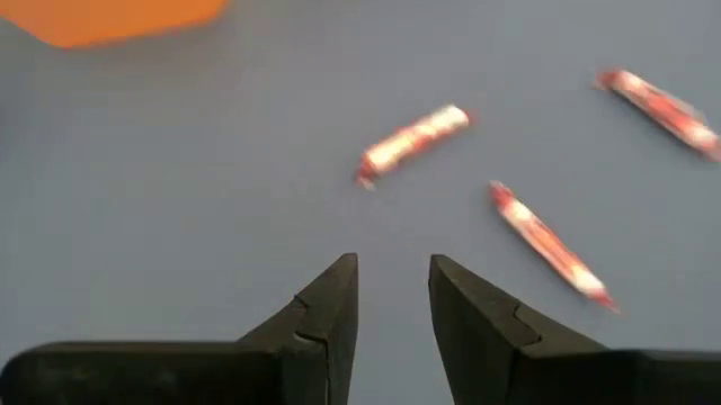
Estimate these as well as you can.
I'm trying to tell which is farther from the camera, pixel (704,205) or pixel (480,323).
pixel (704,205)
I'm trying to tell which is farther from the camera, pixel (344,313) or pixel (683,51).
pixel (683,51)
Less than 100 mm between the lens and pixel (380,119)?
No
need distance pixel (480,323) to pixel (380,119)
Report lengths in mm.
170
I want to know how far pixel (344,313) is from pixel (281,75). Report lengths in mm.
190
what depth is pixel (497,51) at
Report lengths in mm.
238
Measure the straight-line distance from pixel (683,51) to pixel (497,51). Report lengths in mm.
129
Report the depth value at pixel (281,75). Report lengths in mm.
226
